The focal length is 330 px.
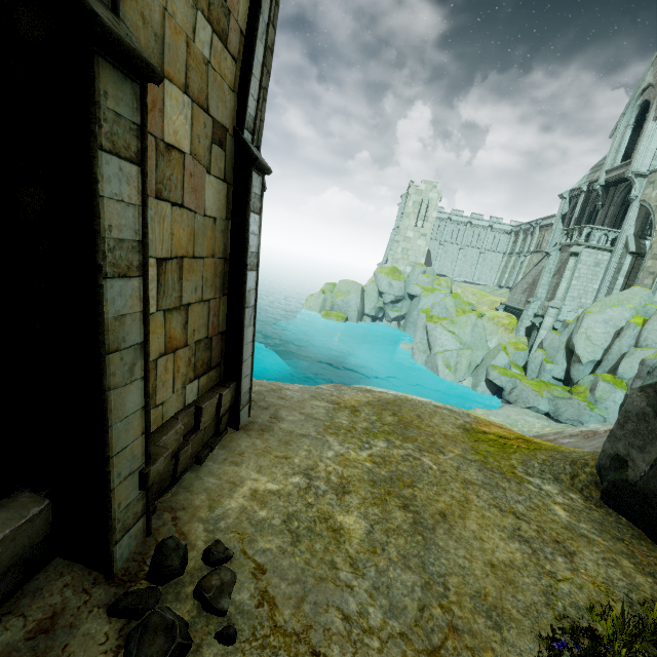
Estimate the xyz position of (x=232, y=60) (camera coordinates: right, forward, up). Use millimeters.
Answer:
(-1681, 5754, 4702)

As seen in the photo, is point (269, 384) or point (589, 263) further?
point (589, 263)

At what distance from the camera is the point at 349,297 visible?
46.9 meters

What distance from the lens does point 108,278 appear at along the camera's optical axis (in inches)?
131

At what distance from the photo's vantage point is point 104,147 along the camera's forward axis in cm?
309

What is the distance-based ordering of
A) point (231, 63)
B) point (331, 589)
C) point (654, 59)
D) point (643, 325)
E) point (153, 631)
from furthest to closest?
point (654, 59) → point (643, 325) → point (231, 63) → point (331, 589) → point (153, 631)

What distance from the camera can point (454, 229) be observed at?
199 ft

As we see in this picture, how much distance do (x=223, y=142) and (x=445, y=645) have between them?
27.3 feet

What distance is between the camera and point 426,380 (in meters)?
30.4

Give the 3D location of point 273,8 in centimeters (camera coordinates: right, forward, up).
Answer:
(-111, 666, 648)

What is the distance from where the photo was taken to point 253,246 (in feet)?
23.0

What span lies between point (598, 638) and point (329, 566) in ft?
12.6

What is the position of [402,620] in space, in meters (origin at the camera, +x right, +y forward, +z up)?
(1.01, 4.46, -3.96)

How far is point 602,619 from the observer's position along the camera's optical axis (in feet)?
15.8

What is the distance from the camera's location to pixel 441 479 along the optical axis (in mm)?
7465

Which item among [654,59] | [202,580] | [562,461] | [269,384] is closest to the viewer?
[202,580]

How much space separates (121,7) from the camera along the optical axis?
11.4 ft

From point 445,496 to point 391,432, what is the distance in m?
2.42

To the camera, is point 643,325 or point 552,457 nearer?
point 552,457

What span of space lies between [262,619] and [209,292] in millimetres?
4962

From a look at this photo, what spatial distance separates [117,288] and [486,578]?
675cm

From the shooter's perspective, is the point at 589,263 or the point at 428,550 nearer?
the point at 428,550

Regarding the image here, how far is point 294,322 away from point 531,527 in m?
42.0
